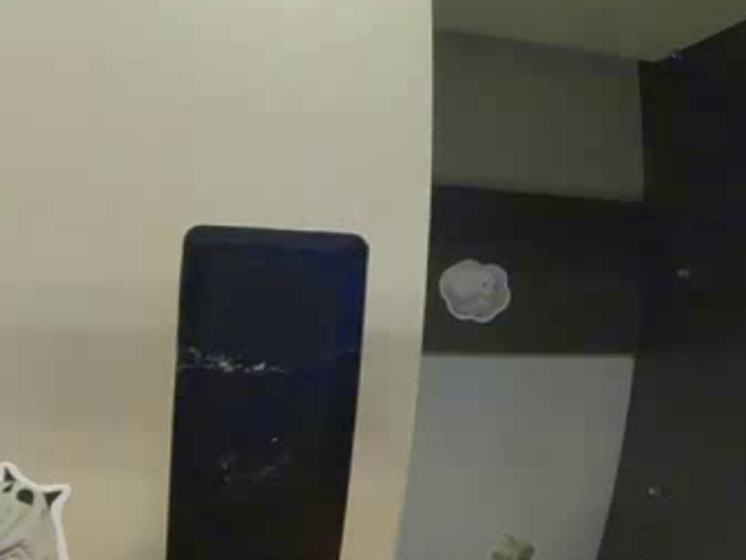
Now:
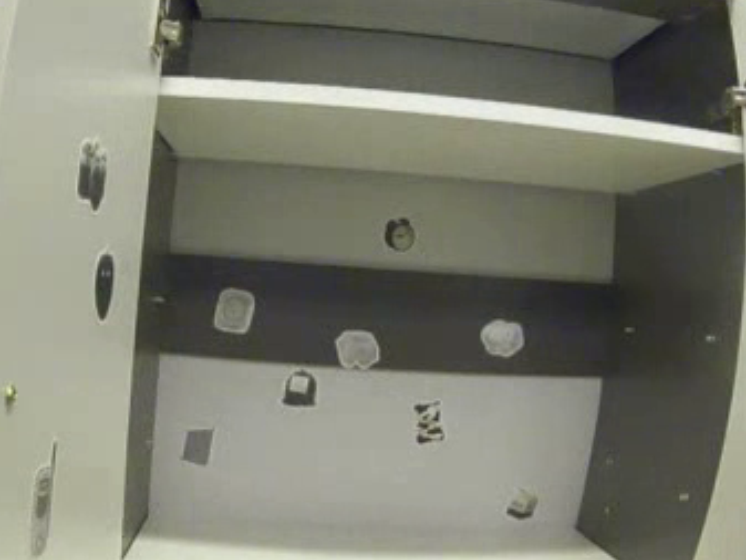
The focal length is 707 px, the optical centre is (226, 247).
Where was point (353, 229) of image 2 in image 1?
hidden
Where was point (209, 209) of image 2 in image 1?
hidden
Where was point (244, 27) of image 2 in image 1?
out of view
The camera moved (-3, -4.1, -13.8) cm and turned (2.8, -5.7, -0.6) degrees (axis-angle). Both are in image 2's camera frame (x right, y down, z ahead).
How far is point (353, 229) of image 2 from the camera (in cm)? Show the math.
Same point in image 1: hidden, so can't triangulate
Depth ≈ 64.7 cm
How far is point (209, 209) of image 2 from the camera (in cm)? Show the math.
Same point in image 1: hidden, so can't triangulate
Depth ≈ 65.8 cm
